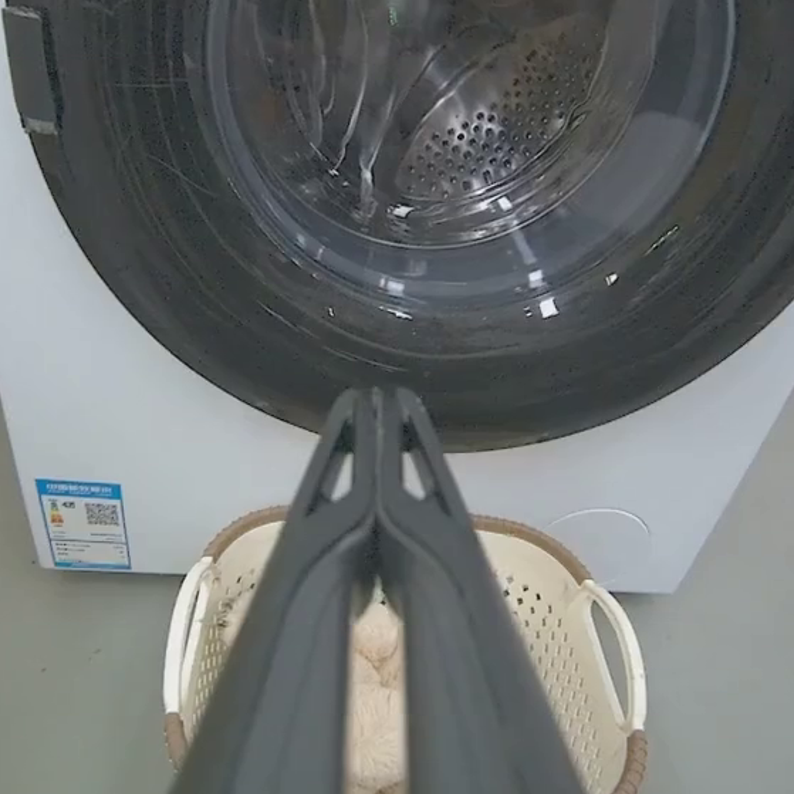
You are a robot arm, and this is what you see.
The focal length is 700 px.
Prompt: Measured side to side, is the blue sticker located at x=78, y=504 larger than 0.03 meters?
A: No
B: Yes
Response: B

